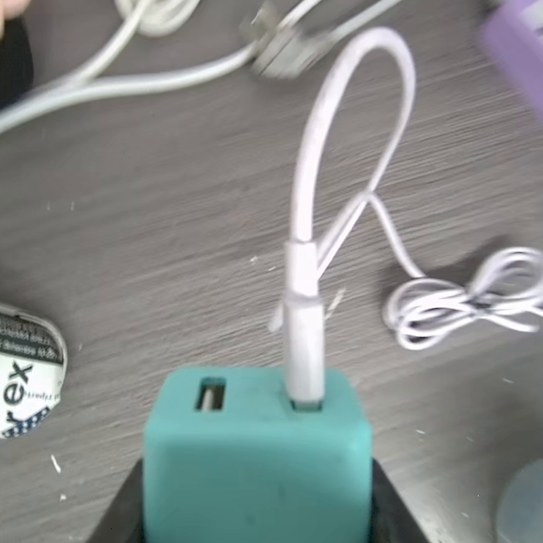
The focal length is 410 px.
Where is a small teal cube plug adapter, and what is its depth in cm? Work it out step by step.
Position in the image: (257, 469)
Endpoints: (143, 501), (371, 501)
Size in the image = 371 - 143 = 228 px
Physical size ~ 3.7 cm
Distance = focal length * physical size / size in the image = 410 * 3.7 / 228 = 6.7 cm
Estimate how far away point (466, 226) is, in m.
0.262
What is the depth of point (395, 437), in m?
0.242
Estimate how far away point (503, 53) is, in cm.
26.7
